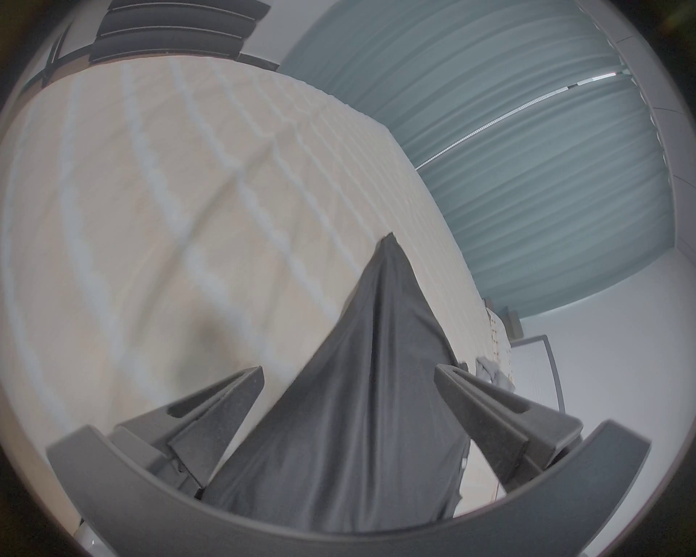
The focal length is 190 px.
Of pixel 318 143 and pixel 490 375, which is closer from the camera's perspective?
pixel 318 143

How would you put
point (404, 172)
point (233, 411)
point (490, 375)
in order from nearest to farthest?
point (233, 411) → point (490, 375) → point (404, 172)

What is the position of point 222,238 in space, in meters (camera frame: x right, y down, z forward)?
(-0.099, -0.032, 0.132)

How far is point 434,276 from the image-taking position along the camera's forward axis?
0.47 meters

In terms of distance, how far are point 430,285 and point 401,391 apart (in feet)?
0.89

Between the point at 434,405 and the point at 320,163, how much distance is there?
17.53 inches

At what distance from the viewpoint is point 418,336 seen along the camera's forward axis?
11.37 inches

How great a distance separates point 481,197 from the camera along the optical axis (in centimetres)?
111.5

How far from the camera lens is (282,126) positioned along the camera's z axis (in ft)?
0.75

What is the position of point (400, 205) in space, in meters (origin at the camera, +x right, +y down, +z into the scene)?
(0.143, -0.193, 0.470)

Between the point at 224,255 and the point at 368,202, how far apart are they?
0.903ft

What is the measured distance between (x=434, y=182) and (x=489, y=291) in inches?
42.66

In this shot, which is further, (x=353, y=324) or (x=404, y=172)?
(x=404, y=172)

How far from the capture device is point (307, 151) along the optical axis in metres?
0.25

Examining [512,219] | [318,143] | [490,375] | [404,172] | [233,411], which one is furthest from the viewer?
[512,219]

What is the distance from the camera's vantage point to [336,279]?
0.686 ft

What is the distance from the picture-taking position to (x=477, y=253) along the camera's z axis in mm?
1339

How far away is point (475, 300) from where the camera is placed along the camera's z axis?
93.3 cm

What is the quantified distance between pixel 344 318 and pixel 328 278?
0.05 meters

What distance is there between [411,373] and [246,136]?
384mm

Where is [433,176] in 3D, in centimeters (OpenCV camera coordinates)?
(62.8, -74.1, 119.8)

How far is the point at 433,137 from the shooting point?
1047 mm

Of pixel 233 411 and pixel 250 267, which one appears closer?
pixel 233 411
